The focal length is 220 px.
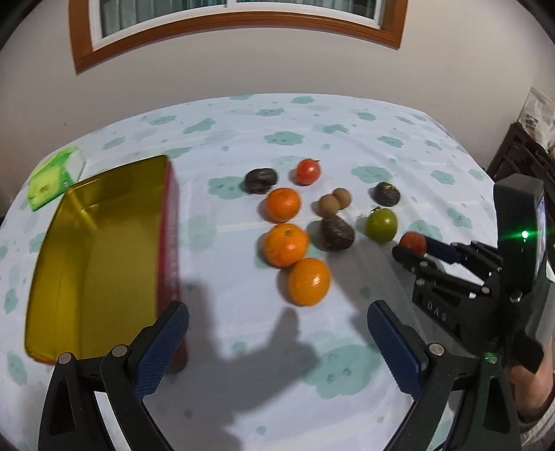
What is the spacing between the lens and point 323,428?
0.383 feet

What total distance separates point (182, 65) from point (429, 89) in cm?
128.3

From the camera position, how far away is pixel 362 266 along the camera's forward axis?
21.4 centimetres

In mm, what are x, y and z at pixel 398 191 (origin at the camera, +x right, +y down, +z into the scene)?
(161, -47, 269)

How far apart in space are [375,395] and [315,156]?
31.6cm

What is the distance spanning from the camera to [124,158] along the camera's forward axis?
33.2 centimetres

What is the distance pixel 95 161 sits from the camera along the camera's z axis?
0.336m

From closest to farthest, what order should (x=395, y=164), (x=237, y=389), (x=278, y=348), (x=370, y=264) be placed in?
1. (x=237, y=389)
2. (x=278, y=348)
3. (x=370, y=264)
4. (x=395, y=164)

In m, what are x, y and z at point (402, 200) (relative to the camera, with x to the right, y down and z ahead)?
(0.177, -0.038, 0.283)

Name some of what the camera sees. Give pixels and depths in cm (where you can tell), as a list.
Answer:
- green tissue pack (52, 177)
- dark wrinkled fruit (337, 233): 20.7 cm
- open gold-lined tin (94, 254): 20.5 cm
- green tomato (381, 225): 21.6 cm

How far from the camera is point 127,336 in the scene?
0.154 m

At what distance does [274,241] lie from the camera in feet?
0.641

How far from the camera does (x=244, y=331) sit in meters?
0.169

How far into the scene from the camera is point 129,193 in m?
0.265

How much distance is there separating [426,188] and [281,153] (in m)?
0.243

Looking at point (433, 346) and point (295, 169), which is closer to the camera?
point (433, 346)

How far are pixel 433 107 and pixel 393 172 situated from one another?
117.7cm

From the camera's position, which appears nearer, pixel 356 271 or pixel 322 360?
pixel 322 360
